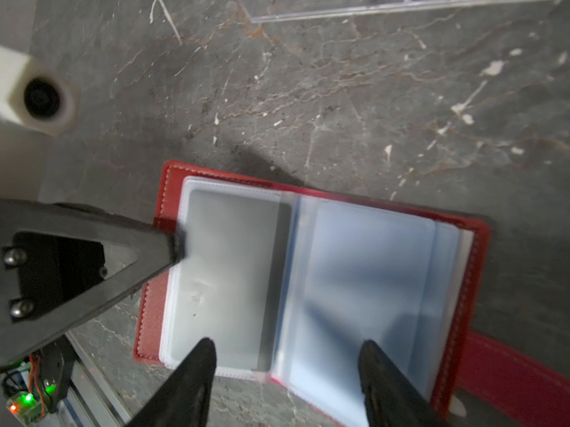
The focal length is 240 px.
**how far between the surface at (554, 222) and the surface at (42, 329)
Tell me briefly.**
Around 8.4 inches.

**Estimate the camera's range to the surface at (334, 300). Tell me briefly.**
4.3 inches, roughly.

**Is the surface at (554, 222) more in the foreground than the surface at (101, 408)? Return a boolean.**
True

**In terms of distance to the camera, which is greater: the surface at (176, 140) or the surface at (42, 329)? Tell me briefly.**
The surface at (176, 140) is the farther one.

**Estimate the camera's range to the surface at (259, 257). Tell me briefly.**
It's 4.7 inches away.

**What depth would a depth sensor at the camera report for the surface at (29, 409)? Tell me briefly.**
The camera is 10.3 inches from the surface at (29, 409).

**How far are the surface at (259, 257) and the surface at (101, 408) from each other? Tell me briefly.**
About 10.0 inches, straight-line.

